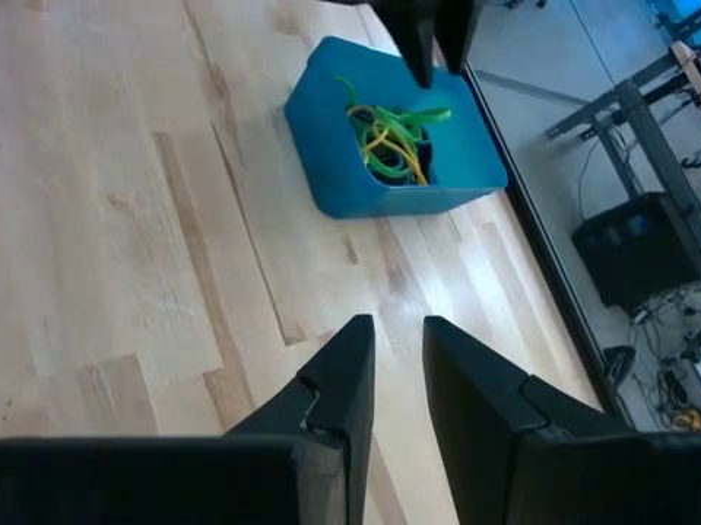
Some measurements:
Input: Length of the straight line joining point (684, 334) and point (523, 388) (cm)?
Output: Approximately 371.5 centimeters.
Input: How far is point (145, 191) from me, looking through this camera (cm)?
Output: 28.7 centimeters or so.
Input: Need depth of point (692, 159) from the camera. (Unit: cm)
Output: The camera is 276.3 centimeters from point (692, 159).
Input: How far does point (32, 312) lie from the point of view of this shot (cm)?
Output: 22.9 centimeters from the camera.
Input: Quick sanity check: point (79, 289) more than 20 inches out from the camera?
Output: No.
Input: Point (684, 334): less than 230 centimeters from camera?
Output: No.
